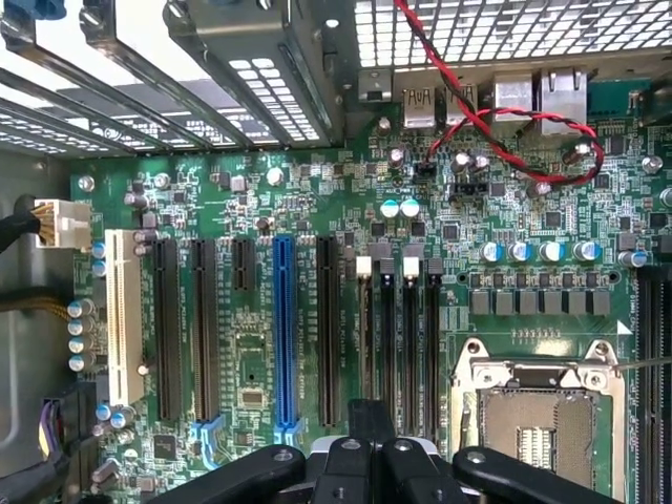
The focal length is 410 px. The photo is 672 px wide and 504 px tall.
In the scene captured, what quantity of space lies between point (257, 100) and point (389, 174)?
0.265 feet

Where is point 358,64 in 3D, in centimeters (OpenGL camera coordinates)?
(0.9, 7.4, -15.7)

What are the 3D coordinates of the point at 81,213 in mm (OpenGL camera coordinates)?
(-128, 22, -207)

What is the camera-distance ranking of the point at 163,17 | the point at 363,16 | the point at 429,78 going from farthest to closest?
the point at 429,78
the point at 363,16
the point at 163,17

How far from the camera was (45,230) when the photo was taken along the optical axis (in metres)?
0.188

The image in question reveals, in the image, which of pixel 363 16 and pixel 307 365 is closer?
pixel 363 16

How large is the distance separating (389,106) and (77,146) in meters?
0.147

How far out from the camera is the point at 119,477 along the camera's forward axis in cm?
21.7

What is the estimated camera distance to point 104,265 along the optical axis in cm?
20.6

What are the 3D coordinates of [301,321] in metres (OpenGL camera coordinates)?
(-0.016, -0.032, -0.203)

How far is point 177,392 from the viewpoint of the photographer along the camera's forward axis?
0.207 metres

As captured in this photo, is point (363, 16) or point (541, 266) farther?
point (541, 266)

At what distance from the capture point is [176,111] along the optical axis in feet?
0.492

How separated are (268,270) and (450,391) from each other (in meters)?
0.105

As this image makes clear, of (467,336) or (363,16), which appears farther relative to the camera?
(467,336)

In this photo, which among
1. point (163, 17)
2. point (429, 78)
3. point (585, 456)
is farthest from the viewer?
point (585, 456)

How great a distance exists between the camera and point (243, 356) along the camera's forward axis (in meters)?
0.208

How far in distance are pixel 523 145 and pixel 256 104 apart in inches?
4.80

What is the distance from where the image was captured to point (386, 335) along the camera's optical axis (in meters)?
0.195

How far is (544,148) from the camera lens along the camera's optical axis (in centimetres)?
18.6

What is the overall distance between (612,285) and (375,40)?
0.149m

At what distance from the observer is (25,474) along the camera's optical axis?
6.10 inches
